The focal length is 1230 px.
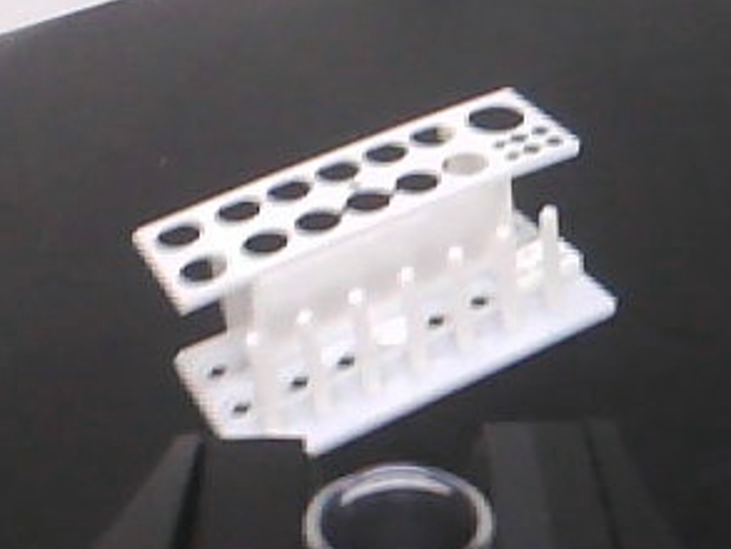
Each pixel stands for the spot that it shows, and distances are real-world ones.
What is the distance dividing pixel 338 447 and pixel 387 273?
8.9cm

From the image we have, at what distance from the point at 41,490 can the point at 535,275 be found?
0.274 metres

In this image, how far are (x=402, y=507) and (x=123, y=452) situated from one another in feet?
1.749

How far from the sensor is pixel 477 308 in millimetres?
650

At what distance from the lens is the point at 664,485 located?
562mm

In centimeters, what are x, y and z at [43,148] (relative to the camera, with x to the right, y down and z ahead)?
(-22.6, -8.9, 86.7)

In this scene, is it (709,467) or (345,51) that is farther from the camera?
(345,51)

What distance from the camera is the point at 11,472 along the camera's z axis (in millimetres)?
622

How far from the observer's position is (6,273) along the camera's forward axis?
755 mm

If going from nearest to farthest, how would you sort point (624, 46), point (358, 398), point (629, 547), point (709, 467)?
point (629, 547), point (709, 467), point (358, 398), point (624, 46)

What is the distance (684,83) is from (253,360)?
394 millimetres

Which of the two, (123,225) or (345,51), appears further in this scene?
(345,51)

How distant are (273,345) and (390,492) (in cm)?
50.1

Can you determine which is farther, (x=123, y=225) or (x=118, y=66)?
(x=118, y=66)

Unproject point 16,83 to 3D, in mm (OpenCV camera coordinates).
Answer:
(-269, -148, 948)

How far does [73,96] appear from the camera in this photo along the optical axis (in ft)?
3.026

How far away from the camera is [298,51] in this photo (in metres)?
0.939

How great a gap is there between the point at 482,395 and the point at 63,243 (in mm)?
304

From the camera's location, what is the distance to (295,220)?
1.961 ft

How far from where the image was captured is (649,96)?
0.822 metres

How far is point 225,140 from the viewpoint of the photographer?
847 millimetres

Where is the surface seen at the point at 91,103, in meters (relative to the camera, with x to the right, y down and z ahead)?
(-0.204, -0.127, 0.912)

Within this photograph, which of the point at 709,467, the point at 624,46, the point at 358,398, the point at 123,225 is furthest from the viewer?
the point at 624,46
